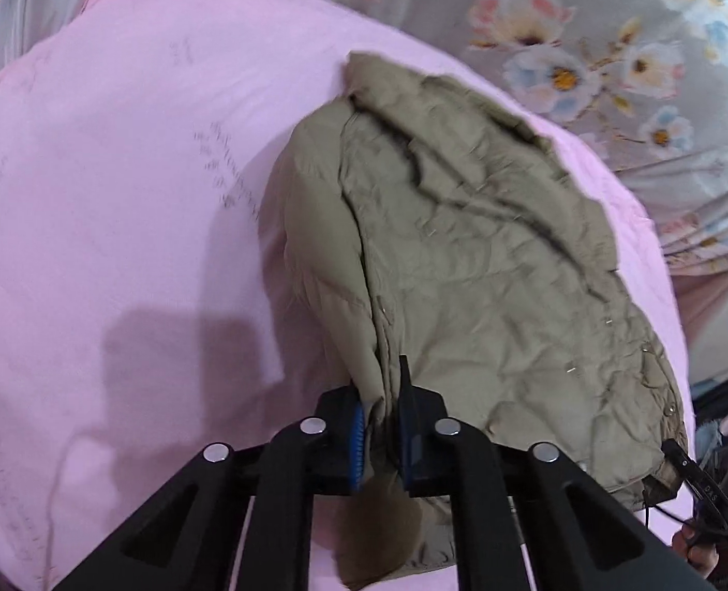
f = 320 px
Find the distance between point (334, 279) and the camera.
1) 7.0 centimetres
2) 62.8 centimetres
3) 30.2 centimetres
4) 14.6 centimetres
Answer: 4
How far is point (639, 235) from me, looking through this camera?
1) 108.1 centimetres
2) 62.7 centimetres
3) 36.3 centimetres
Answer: 2
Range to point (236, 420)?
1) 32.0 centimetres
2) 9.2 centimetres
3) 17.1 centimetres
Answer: 3
